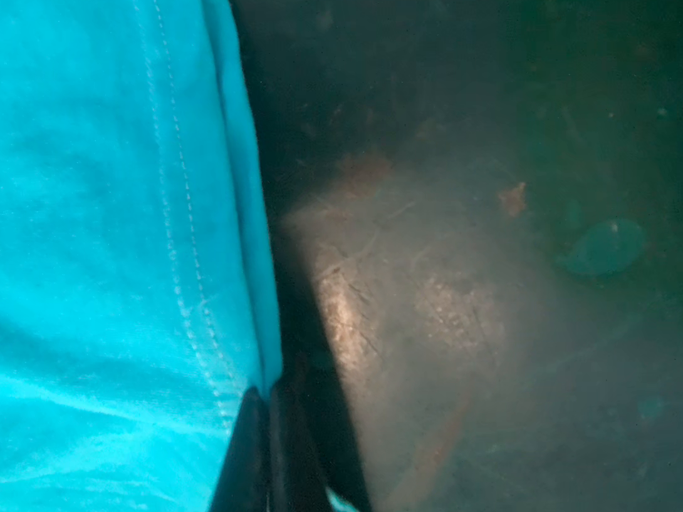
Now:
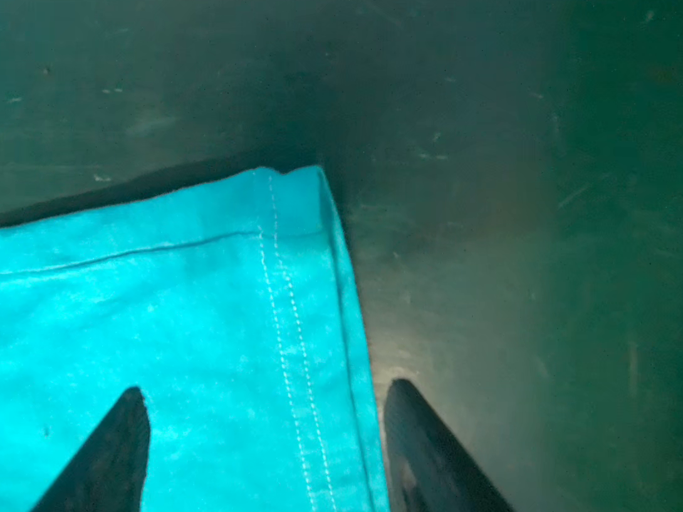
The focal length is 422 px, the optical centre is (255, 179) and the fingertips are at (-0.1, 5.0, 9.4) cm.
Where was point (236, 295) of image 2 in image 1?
[95, 0]
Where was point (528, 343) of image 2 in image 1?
out of view
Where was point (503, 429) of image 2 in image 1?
[403, 86]
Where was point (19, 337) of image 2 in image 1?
out of view
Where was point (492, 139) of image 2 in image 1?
out of view
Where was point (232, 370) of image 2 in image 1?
[99, 96]
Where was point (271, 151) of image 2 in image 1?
out of view
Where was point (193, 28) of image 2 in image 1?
out of view
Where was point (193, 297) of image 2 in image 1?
[51, 3]
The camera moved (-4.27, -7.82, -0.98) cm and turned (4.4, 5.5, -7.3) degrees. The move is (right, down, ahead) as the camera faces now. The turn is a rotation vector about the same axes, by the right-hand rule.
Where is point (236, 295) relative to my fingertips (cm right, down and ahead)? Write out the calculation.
Match in image 1: (95, 0)
Lens distortion: small
With the camera's turn undone = (95, 0) rotated by (-4.4, -5.5, 7.3) degrees = (75, 10)
Disparity in y = 10 - 295 = -285 px
Pixels from centre = 10 - 179 = -169 px
Depth = (focal length * move down - pixels from centre * move ahead) / disparity = (422 * (-7.82) - (-169) * (-0.98)) / (-285) = (-3300.04 - 165.62) / (-285) = -3465.66 / (-285) = 12.2 cm
Right of the camera: about -0.6 cm
Down from the camera: about 3.1 cm
Offset = (right, down, depth) - fingertips = (-0.6, 3.1, 12.2) - (-0.1, 5.0, 9.4) = (-0.5, -1.9, 2.8) cm
Would closing now pinch that exact spot? no
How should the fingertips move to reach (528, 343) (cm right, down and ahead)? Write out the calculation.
Match in image 1: out of view, so can't triangulate
Estimated depth: about 11.8 cm
Right of the camera: about 7.6 cm
Down from the camera: about 4.3 cm
Offset = (right, down, depth) - fingertips = (7.6, 4.3, 11.8) - (-0.1, 5.0, 9.4) = (7.7, -0.7, 2.4) cm
Would closing now pinch that exact spot? no
